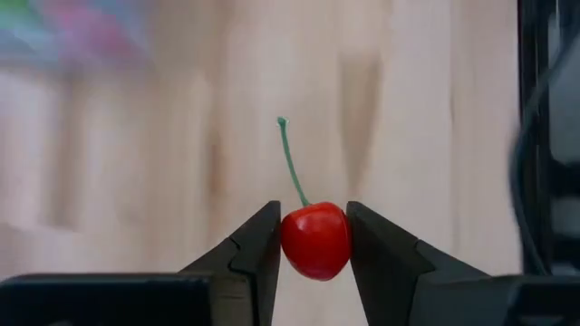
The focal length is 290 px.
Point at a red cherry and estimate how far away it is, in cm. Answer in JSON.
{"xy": [314, 231], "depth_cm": 9.2}
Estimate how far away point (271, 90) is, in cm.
20.3
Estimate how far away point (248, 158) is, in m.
0.201
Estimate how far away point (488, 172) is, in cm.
20.8
